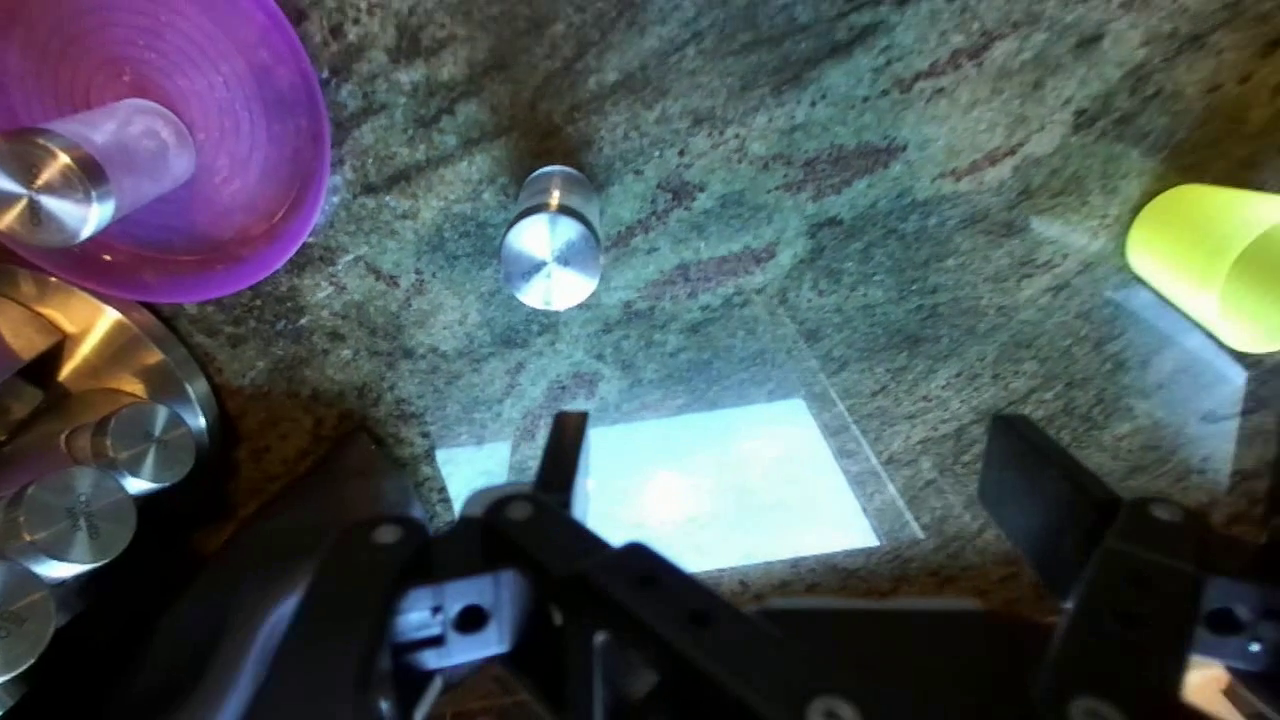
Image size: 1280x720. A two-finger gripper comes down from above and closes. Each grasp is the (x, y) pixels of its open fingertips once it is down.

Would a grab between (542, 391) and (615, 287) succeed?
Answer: No

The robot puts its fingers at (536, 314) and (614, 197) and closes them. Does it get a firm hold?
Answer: Yes

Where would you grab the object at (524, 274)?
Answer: [[481, 235], [622, 251]]

